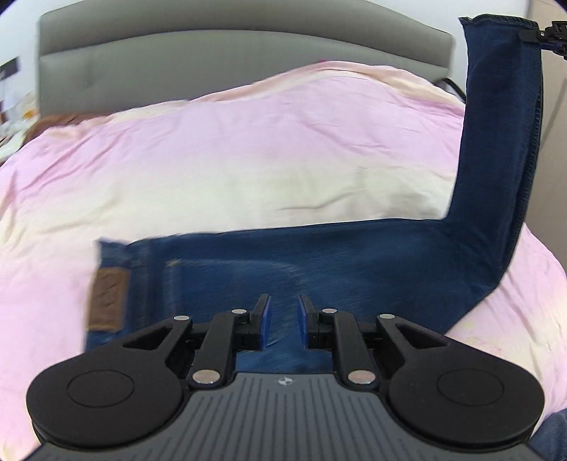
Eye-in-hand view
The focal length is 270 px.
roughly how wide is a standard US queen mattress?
A US queen mattress is about 60 inches (152 cm) wide.
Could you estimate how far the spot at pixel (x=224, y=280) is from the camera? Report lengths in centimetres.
around 29.5 cm
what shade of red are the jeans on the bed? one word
Blue
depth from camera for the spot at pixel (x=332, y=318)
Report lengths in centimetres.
around 9.9 cm
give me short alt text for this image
A pair of jeans lies across a bed with one leg pulled up into the air, seen over a dark two-fingered gripper.
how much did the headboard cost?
I can't tell what the headboard cost from a photo.
